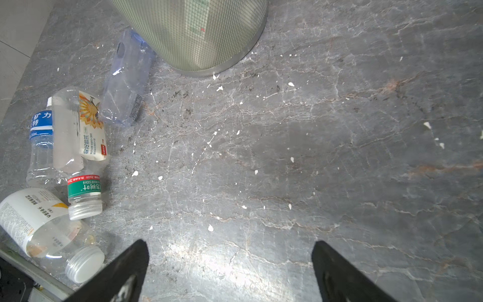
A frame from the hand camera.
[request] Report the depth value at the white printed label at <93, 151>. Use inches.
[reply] 11.0
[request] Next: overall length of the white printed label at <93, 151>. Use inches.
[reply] 4.5
